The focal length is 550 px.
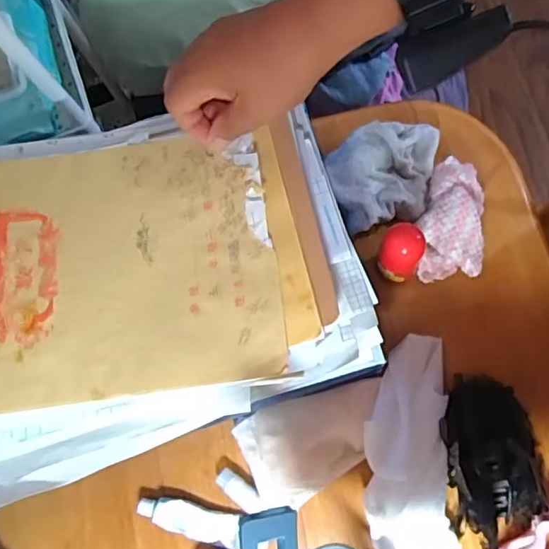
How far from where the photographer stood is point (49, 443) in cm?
42.2

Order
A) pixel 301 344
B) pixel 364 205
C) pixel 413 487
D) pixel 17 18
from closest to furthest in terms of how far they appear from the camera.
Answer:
pixel 301 344
pixel 413 487
pixel 364 205
pixel 17 18

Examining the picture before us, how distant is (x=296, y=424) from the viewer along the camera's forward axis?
45.5 cm

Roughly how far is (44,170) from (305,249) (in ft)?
0.688

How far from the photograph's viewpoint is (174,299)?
1.378ft

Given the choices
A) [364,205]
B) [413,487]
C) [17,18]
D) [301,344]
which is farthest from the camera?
[17,18]

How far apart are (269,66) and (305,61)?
23mm

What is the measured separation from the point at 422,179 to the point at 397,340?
0.514ft

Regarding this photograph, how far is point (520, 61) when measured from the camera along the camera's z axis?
1231 mm

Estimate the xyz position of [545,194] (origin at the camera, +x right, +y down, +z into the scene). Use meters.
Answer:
(0.623, -0.184, 1.212)

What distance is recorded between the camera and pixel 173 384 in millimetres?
399

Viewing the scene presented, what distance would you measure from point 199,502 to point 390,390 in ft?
0.610

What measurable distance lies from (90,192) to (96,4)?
0.316m

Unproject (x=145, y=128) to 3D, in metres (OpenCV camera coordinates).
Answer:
(-0.105, -0.121, 0.461)

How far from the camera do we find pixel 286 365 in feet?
1.306

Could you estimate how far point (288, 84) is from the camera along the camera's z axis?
354 mm

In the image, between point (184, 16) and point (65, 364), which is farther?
point (184, 16)

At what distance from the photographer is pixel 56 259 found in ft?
1.409

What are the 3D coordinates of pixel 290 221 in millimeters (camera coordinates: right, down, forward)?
(13, -42, 427)

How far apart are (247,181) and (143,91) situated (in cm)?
35.5

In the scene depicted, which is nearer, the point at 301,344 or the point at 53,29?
the point at 301,344

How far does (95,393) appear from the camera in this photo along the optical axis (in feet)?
1.328

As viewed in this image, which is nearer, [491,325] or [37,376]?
[37,376]
